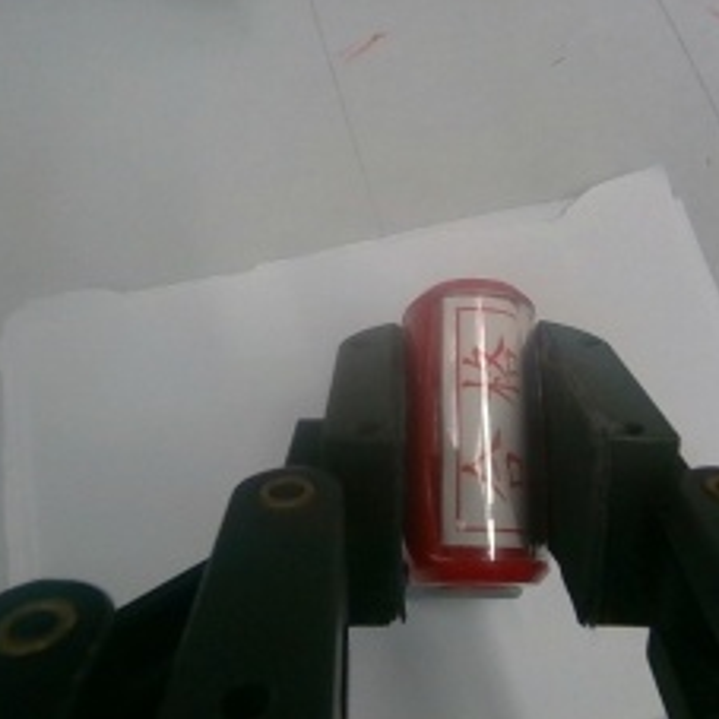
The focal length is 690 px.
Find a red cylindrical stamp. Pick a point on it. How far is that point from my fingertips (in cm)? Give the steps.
Where the fingertips would meet: at (462, 384), depth: about 11.2 cm
Red cylindrical stamp: at (470, 318), depth: about 9.5 cm
Ahead = object depth - fingertip depth = 9.5 - 11.2 = -1.7 cm
Right of the fingertips: about 0.0 cm
Down from the fingertips: about -1.0 cm
Straight-line distance = sqrt(ahead^2 + right^2 + down^2) = sqrt((-1.7)^2 + 0.0^2 + (-1.0)^2) = 2.0 cm
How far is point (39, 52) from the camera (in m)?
0.17
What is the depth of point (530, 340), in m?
0.10
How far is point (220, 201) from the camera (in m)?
0.16
